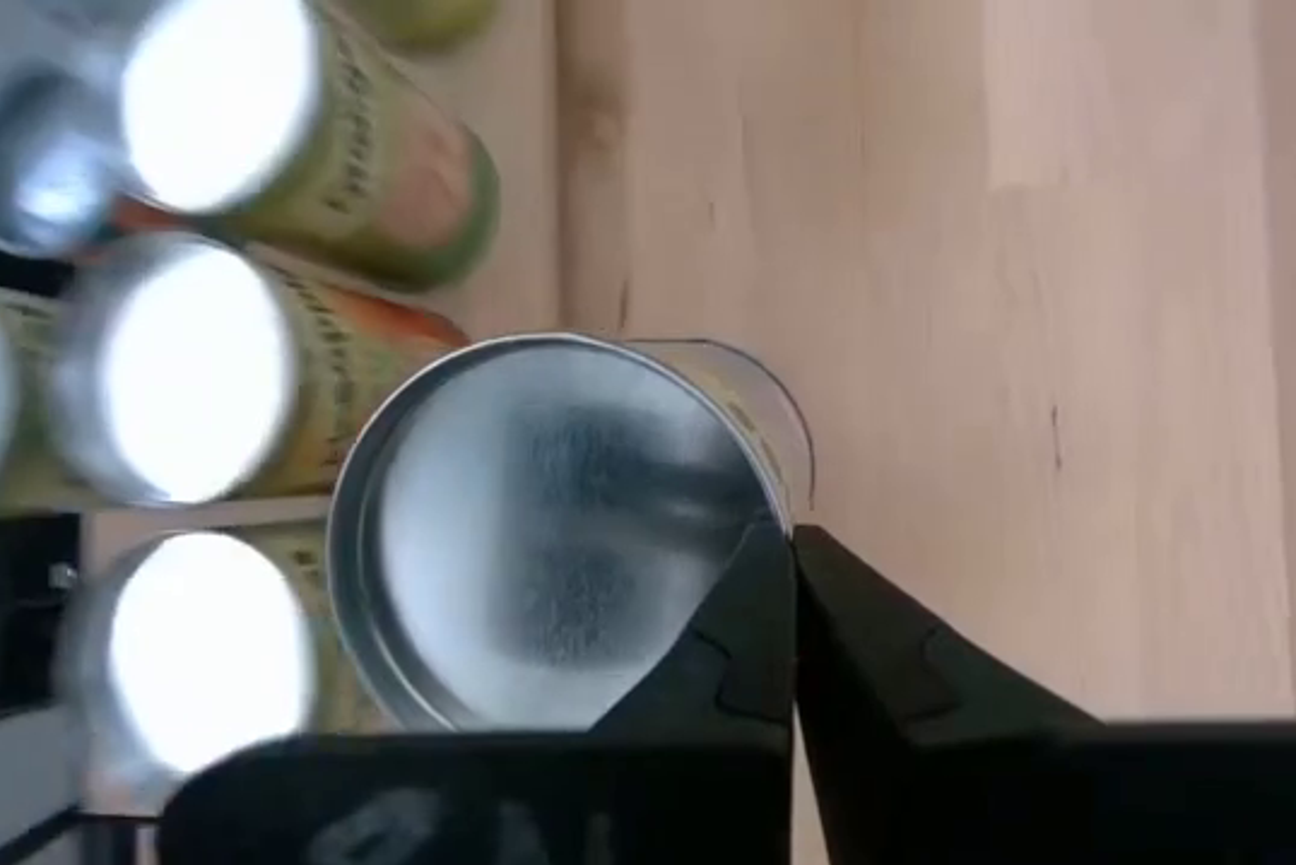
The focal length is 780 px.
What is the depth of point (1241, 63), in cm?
28.1
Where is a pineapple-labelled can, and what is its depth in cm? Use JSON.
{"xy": [232, 360], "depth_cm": 19.5}
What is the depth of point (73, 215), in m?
0.248
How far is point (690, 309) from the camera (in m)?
0.316
